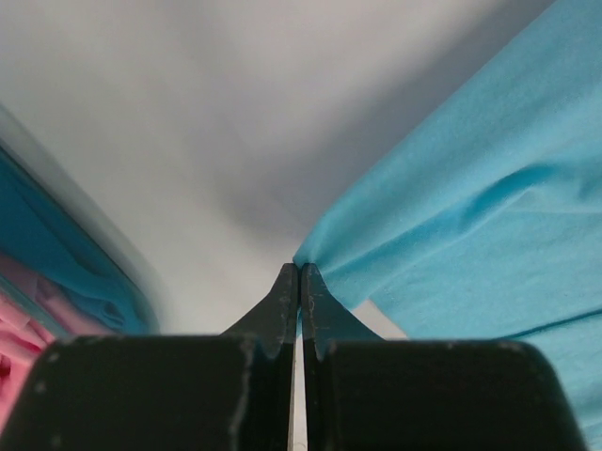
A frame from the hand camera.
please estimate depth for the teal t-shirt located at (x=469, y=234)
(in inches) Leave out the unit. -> 7.1
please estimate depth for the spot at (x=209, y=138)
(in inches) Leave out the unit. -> 7.5
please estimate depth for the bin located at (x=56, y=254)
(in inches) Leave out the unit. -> 8.4
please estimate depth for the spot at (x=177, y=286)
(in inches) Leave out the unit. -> 10.1
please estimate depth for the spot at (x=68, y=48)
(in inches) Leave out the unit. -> 7.1
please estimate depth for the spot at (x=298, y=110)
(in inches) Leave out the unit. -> 6.8
